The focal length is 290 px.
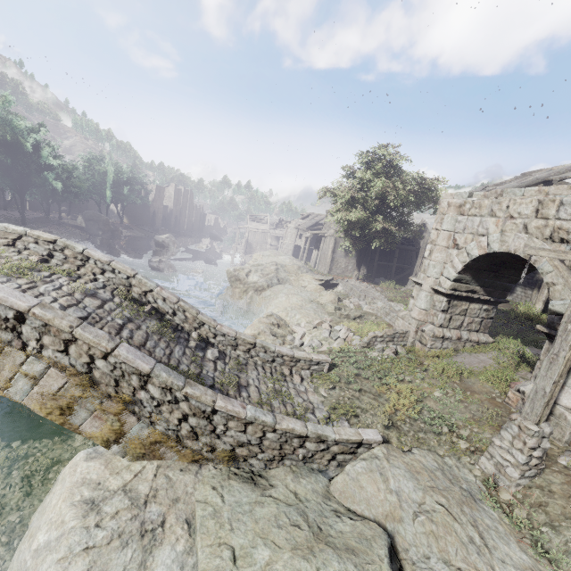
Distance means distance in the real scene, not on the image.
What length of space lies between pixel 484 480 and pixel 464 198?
30.4 feet

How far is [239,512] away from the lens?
16.4 ft

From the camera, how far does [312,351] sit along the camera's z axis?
41.6ft

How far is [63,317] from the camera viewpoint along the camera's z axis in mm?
4992

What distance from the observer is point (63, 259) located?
26.4 feet

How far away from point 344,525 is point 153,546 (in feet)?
10.6

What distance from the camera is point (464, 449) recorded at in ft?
22.7

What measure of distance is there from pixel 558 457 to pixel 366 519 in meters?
4.71

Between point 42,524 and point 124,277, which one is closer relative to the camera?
point 42,524

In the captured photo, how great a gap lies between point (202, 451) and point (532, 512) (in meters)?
6.52

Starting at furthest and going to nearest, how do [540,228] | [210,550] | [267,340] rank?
[267,340], [540,228], [210,550]

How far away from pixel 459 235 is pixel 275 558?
36.7 ft

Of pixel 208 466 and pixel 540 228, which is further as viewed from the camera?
pixel 540 228

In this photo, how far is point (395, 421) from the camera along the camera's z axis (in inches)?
314

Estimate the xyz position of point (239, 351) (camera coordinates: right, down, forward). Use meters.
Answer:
(-1.56, 2.25, 9.66)

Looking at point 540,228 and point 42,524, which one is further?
point 540,228

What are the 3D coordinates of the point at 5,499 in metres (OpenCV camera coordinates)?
(-5.70, 4.36, 5.82)

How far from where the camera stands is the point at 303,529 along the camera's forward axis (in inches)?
186

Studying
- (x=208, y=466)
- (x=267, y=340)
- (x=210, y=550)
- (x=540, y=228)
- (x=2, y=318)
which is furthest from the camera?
(x=267, y=340)

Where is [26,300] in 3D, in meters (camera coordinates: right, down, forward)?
(-4.37, 0.25, 4.81)

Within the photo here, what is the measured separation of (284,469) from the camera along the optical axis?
6.11m

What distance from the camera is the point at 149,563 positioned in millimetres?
4512

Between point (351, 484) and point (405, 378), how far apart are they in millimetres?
4737
